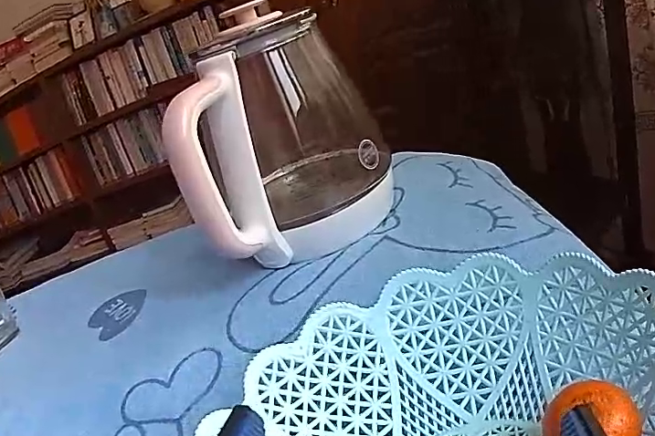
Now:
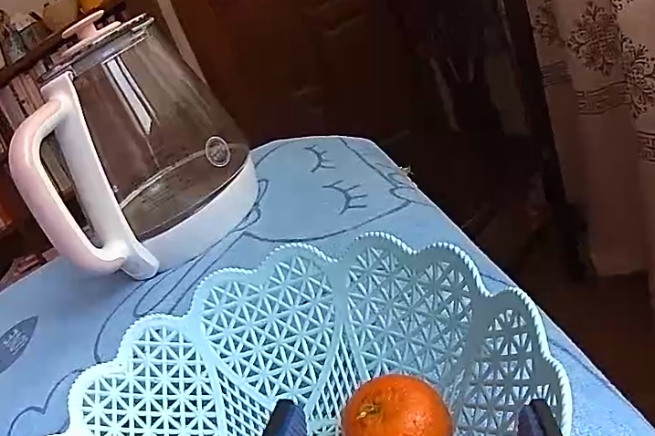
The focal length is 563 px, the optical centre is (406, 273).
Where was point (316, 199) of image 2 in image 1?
[460, 214]
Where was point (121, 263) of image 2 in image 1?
[258, 248]
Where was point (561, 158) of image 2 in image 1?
[643, 204]
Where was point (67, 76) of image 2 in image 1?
[229, 56]
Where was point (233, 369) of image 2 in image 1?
[413, 365]
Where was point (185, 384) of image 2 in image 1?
[363, 374]
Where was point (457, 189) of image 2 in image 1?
hidden
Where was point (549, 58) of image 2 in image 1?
[643, 105]
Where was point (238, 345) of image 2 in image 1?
[421, 342]
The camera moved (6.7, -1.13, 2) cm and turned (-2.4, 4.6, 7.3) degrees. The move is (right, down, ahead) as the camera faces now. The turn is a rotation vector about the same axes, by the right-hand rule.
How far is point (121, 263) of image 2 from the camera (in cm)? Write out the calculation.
Same point in image 1: (258, 248)
Lens distortion: too large to triangulate
Estimated depth ≈ 38.4 cm
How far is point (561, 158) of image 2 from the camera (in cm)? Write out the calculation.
Same point in image 1: (643, 204)
Lens distortion: too large to triangulate
Estimated depth ≈ 118.7 cm
